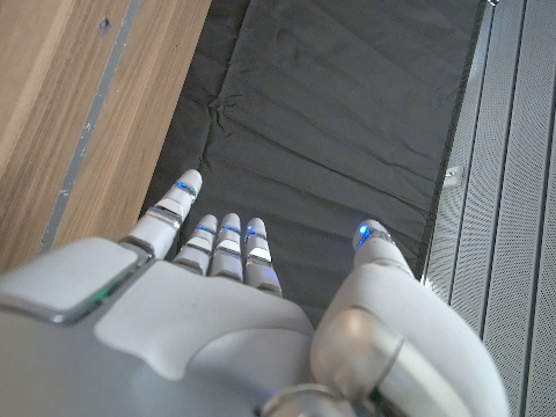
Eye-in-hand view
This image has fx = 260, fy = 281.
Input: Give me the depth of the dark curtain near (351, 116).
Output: The camera sees the dark curtain near (351, 116) at a depth of 31.3 in.
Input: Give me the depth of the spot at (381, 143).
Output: The camera sees the spot at (381, 143) at a depth of 32.6 in.
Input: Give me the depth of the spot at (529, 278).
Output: The camera sees the spot at (529, 278) at a depth of 46.2 in.
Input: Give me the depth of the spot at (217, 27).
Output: The camera sees the spot at (217, 27) at a depth of 25.5 in.
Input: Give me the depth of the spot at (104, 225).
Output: The camera sees the spot at (104, 225) at a depth of 13.7 in.
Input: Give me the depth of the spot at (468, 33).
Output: The camera sees the spot at (468, 33) at a depth of 36.8 in.
